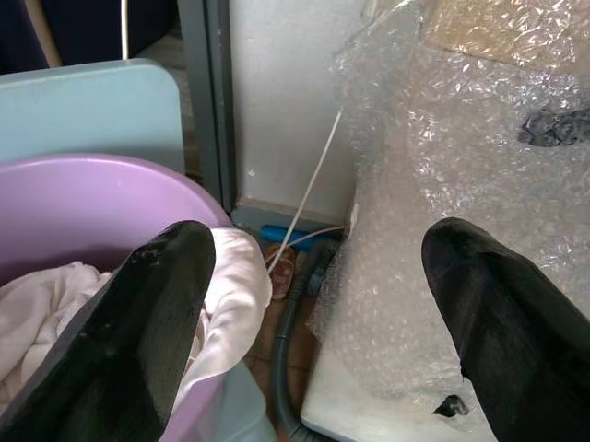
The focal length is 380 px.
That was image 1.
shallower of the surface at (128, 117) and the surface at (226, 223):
The surface at (226, 223).
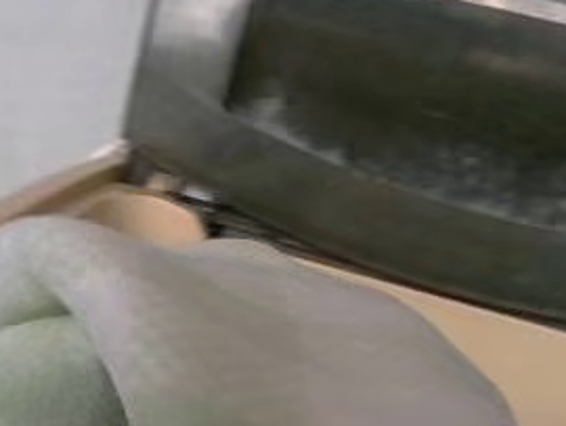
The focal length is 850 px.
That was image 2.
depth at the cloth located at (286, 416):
0.064 m.
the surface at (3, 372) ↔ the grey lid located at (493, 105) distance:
0.448 m.
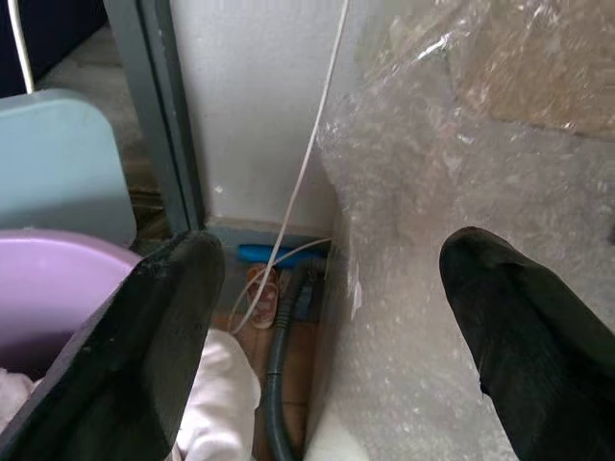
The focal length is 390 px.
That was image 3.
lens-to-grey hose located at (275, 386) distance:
0.796 m.
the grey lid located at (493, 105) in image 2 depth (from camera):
0.497 m.
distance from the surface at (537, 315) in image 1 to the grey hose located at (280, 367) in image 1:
0.824 m.
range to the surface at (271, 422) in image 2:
0.063 m.
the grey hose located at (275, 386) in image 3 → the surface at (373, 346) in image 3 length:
0.622 m.
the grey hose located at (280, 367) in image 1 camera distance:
0.821 m.
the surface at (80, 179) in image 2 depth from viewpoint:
0.481 m.
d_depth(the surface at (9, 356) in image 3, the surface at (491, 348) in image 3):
0.255 m.
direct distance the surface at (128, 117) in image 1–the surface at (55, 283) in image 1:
0.194 m.
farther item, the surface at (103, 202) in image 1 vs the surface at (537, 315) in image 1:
The surface at (103, 202) in image 1.
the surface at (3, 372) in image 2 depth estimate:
0.080 m.
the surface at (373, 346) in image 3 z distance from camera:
0.238 m.
